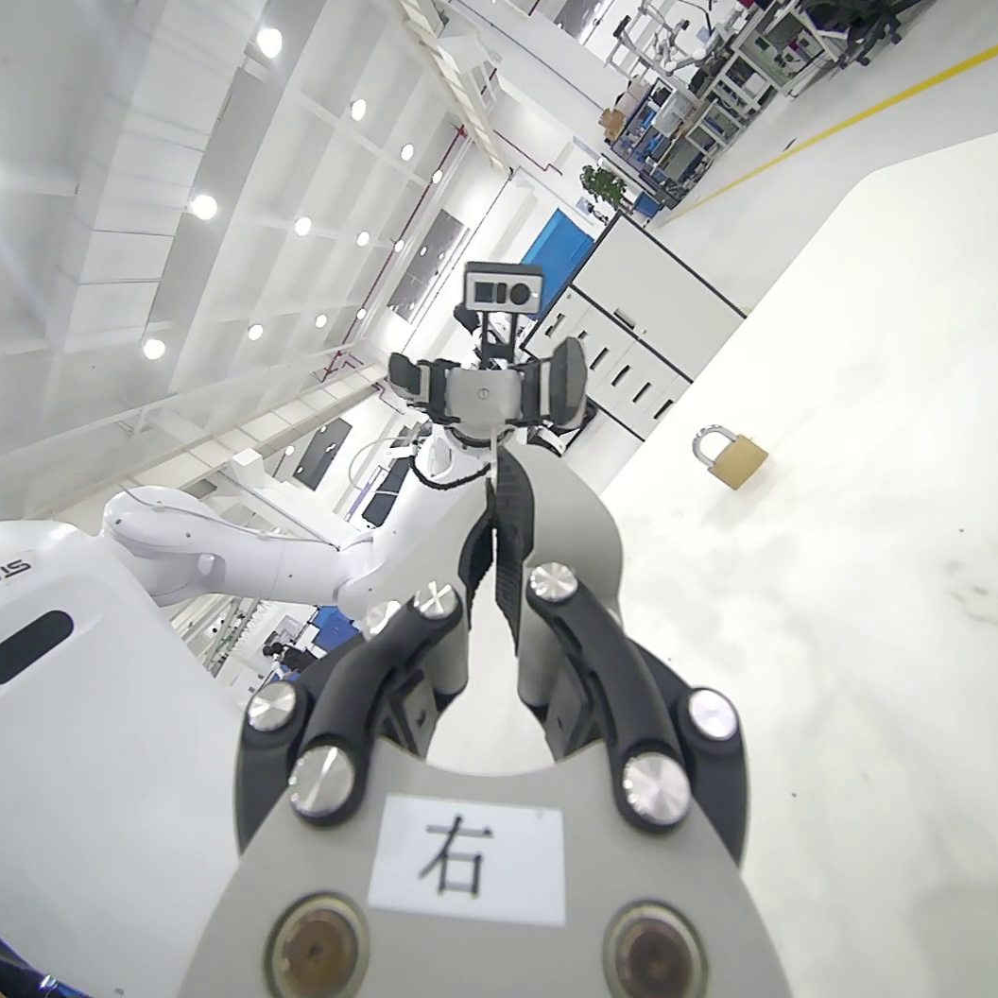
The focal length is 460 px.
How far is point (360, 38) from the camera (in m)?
3.505
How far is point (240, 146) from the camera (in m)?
3.222
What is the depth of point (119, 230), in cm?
278.8
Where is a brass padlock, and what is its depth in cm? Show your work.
Pixel: (742, 455)
Edges: (711, 473), (739, 435)
Size in pixels = √((739 - 711)² + (473 - 435)²) = 47 px
Real size ≈ 4.1 cm
Distance = focal length × real size / size in pixels = 460 × 4.1 / 47 = 40.1 cm
